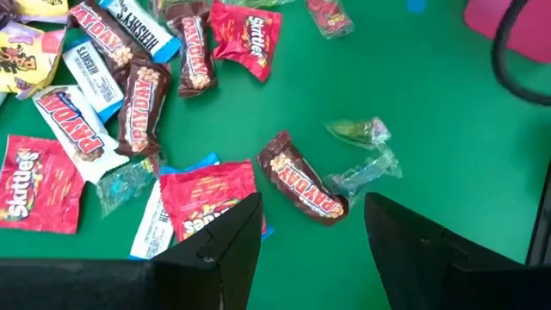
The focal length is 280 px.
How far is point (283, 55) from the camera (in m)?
0.288
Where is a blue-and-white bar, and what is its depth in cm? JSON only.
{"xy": [141, 25], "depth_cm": 27.4}
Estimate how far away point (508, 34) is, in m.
0.279
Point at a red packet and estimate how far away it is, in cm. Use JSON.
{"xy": [39, 182], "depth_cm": 24.8}
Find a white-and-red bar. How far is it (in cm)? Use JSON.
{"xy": [74, 129], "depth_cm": 24.2}
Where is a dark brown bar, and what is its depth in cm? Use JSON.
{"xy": [302, 176], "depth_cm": 24.5}
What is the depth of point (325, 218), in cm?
24.8
